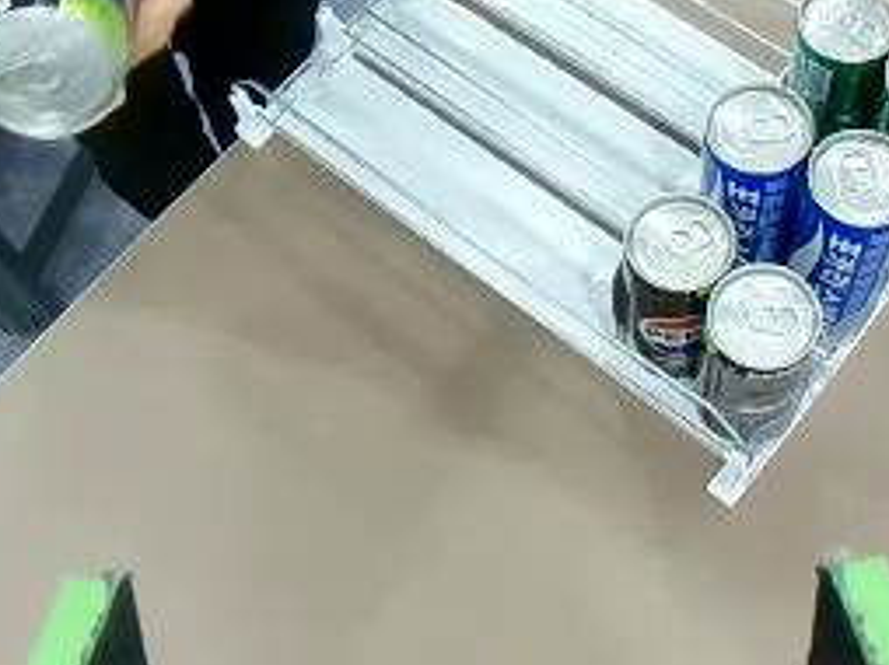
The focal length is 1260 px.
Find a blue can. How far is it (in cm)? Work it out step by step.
Location: (761, 120)
Endpoints: (705, 162), (801, 180)
Size in the image = sqrt((801 - 705)^2 + (180 - 162)^2) = 98 px
Physical size ≈ 4.6 cm
Depth = focal length * physical size / size in the image = 1260 * 4.6 / 98 = 59.1 cm
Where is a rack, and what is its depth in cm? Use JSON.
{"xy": [519, 92], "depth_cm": 76.6}
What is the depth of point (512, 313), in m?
0.705
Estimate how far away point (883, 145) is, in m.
0.567
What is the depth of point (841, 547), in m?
0.619
